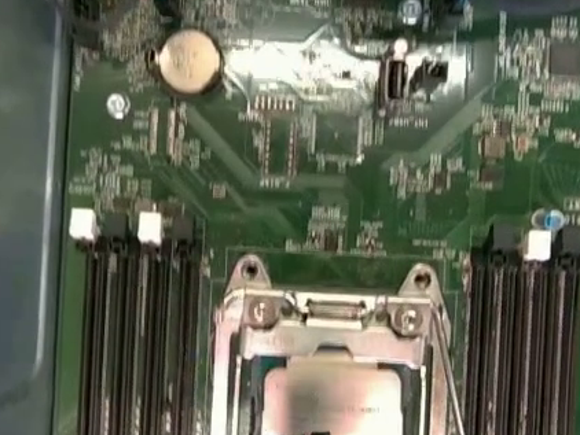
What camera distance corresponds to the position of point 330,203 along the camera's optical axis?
0.586 ft

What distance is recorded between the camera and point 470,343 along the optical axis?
0.17 meters

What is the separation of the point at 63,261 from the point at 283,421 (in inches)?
3.44

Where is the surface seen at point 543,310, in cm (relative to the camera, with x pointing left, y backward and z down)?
(-8.0, -17.3, 3.0)

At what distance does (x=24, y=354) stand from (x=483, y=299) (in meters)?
0.14

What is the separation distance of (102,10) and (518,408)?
18.8 cm

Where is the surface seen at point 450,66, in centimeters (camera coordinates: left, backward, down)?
(-5.2, -18.1, -4.9)

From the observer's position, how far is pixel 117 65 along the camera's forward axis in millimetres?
180

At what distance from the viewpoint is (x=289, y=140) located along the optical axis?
0.589 feet

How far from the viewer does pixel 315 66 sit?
181 mm

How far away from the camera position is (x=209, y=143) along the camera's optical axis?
7.05 inches

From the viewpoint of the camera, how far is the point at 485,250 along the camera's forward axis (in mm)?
171

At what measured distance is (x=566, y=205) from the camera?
18.0 centimetres

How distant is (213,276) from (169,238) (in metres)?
0.02

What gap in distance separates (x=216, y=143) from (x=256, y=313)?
2.23 inches

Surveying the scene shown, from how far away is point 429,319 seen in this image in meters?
0.17

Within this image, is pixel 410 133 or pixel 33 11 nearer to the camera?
pixel 33 11

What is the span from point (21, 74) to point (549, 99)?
0.535 feet

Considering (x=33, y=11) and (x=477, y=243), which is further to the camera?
(x=477, y=243)

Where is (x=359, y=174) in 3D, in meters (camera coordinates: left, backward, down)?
(-0.022, -0.179, -0.014)

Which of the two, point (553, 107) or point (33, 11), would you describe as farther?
point (553, 107)
